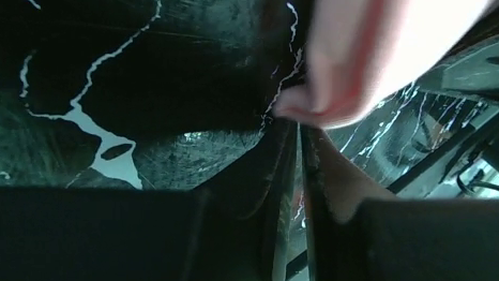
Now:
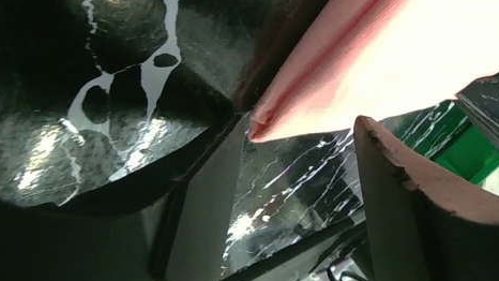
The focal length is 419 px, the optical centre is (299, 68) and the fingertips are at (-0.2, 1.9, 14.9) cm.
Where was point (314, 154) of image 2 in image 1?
[377, 114]
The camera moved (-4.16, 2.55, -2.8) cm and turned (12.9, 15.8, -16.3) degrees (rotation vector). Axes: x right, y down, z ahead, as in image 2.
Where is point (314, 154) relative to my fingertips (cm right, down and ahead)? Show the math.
In image 1: (377, 114)
Lens distortion: small
Corrected for the turn = (377, 114) rotated by (-12.9, -15.8, 16.3) degrees = (232, 217)
Shift in x = 232 − 314 = -82 px
Pixels from centre = 232 − 299 = -67 px
Depth = (focal length × move right − pixels from centre × move ahead) / shift = (419 × (-4.16) − (-67) × (-2.8)) / (-82) = (-1743.04 − 187.6) / (-82) = -1930.64 / (-82) = 23.5 cm
Right of the camera = (x − centre x) × depth / focal length = (314 − 299) × 23.5 / 419 = 0.8 cm
Down from the camera = (y − centre y) × depth / focal length = (154 − 68) × 23.5 / 419 = 4.8 cm
From the fingertips = (right, down, depth) − fingertips = (0.8, 4.8, 23.5) − (-0.2, 1.9, 14.9) = (1.0, 2.9, 8.6) cm
Between the fingers? no
